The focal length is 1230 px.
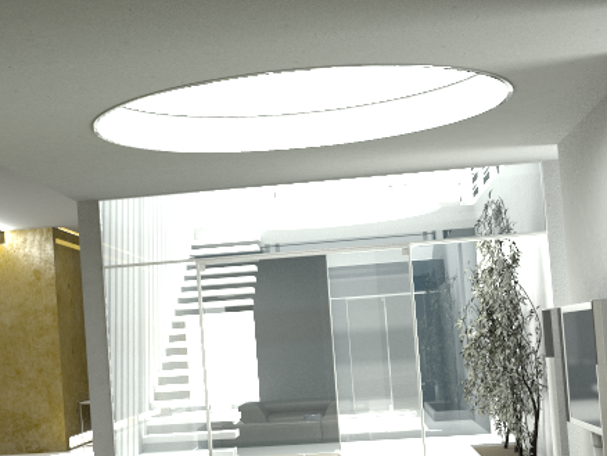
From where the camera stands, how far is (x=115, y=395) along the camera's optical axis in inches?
408

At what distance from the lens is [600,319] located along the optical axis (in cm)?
664

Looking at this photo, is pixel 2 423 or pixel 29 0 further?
pixel 2 423

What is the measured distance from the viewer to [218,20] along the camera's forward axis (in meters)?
5.14

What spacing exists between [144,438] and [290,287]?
179 cm

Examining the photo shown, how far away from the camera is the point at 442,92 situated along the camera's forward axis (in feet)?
26.8

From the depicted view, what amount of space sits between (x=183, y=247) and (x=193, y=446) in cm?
170

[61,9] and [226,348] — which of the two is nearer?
[61,9]

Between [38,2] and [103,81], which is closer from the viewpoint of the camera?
[38,2]

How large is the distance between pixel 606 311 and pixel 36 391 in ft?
40.6

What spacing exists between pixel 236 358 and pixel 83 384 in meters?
9.21

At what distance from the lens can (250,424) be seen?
33.7 feet

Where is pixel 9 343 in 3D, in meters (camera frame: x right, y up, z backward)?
(-4.32, -1.68, -17.67)

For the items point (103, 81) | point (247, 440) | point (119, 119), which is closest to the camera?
point (103, 81)

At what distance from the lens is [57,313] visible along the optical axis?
17.7 meters

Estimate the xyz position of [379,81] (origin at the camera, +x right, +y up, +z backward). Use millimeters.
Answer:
(470, 930, -7994)

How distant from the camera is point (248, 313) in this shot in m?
10.3

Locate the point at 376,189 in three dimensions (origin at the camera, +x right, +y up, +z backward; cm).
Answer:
(60, 32, -1042)

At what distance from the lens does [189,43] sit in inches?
216

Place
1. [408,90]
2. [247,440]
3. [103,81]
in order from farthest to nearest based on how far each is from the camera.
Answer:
[247,440] → [408,90] → [103,81]

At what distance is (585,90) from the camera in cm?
747

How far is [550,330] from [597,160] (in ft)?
4.61

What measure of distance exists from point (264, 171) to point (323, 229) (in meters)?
1.01
